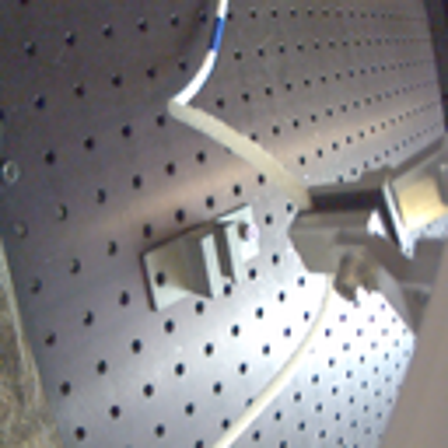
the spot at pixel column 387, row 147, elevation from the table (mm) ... 0
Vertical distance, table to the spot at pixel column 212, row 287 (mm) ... 28
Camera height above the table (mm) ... 210
